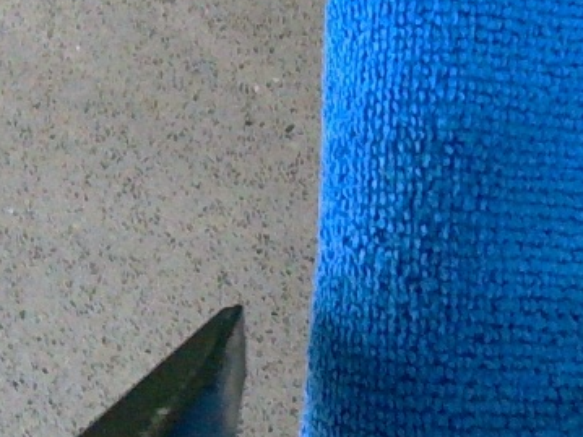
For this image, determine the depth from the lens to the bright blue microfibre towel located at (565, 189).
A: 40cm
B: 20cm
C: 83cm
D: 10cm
D

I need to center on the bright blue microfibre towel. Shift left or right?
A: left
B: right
B

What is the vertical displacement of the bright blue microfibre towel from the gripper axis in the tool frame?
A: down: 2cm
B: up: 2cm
B

